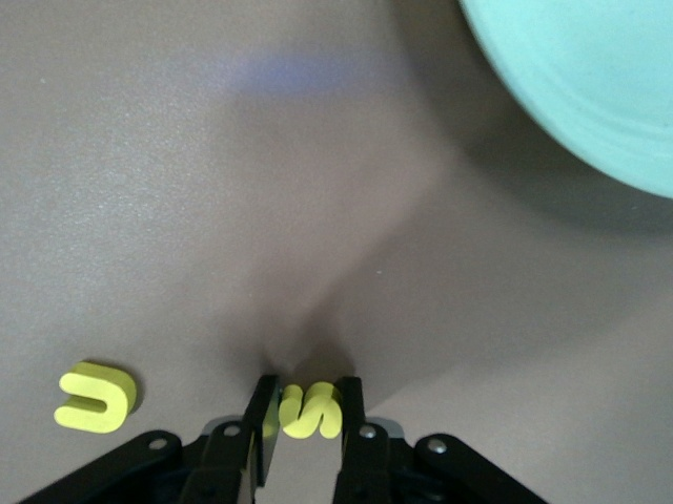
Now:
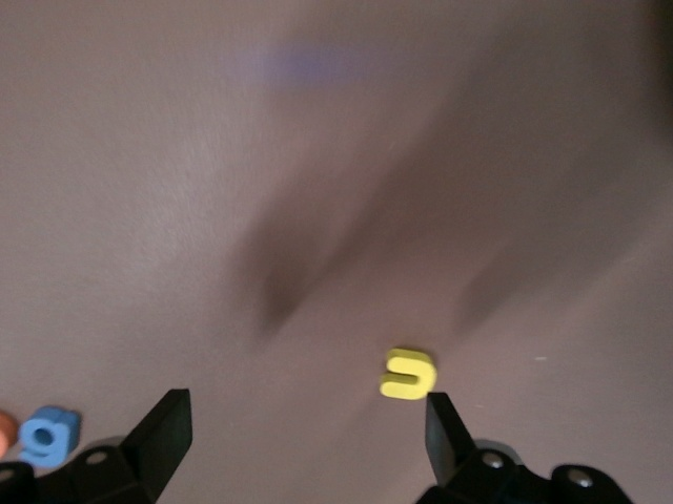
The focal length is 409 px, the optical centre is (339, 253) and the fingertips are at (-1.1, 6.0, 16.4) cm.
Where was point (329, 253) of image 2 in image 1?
out of view
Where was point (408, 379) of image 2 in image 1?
[91, 404]
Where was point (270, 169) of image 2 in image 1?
out of view
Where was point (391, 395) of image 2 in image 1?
[69, 424]
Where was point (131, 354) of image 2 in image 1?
out of view
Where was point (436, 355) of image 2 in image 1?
[140, 375]
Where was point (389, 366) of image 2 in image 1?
[64, 386]
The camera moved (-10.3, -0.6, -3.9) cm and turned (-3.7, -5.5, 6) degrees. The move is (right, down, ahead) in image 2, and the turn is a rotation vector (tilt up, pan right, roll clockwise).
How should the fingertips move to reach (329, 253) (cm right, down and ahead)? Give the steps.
Same point in image 1: out of view, so can't triangulate
Depth ~ 18.0 cm
Right of the camera = (x - centre x) * depth / focal length = (329 - 339) * 18.0 / 409 = -0.4 cm
Down from the camera = (y - centre y) * depth / focal length = (253 - 253) * 18.0 / 409 = 0.0 cm
Offset = (right, down, depth) - fingertips = (-0.4, 0.0, 18.0) - (-1.1, 6.0, 16.4) = (0.7, -6.0, 1.6) cm
Would the fingertips close on that exact spot? no
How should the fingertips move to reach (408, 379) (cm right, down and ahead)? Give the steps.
Same point in image 1: (91, 404)
Lens distortion: small
Corrected for the turn = (91, 404) rotated by (3.7, 5.5, -6) degrees = (161, 389)
Shift in x = 161 - 408 = -247 px
Pixels from centre = 161 - 339 = -178 px
Depth = (focal length * move right - pixels from centre * move ahead) / shift = (409 * (-10.3) - (-178) * (-3.9)) / (-247) = (-4212.7 - 694.2) / (-247) = -4906.9 / (-247) = 19.9 cm
Right of the camera = (x - centre x) * depth / focal length = (408 - 339) * 19.9 / 409 = 3.4 cm
Down from the camera = (y - centre y) * depth / focal length = (379 - 253) * 19.9 / 409 = 6.1 cm
Offset = (right, down, depth) - fingertips = (3.4, 6.1, 19.9) - (-1.1, 6.0, 16.4) = (4.5, 0.1, 3.5) cm
Would the fingertips close on that exact spot? no
